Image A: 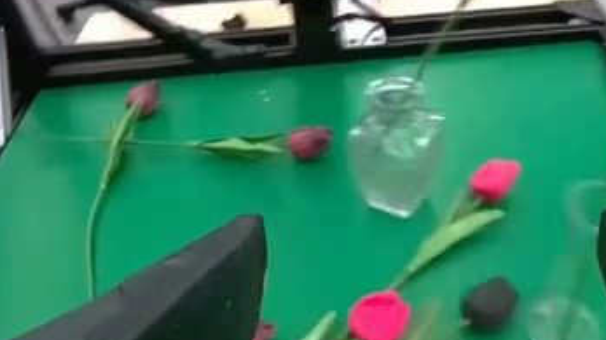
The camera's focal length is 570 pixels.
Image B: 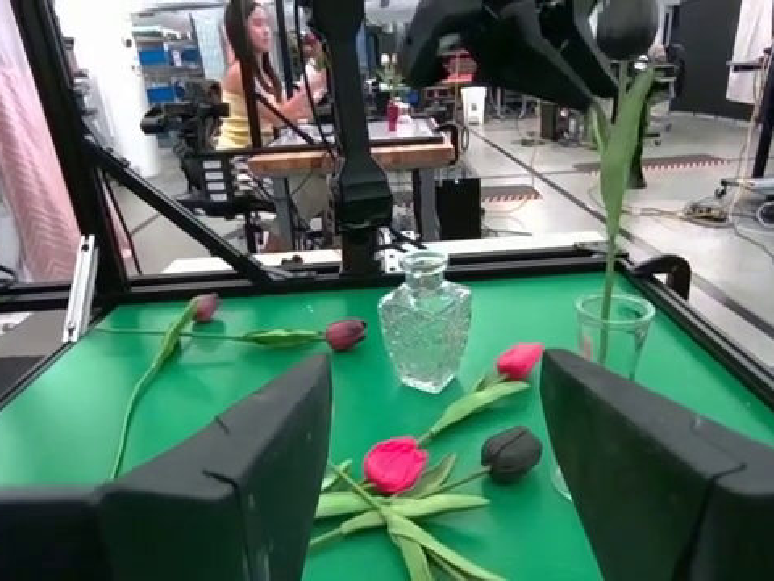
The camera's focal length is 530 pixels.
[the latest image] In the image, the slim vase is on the right.
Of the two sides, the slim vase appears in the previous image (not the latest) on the right.
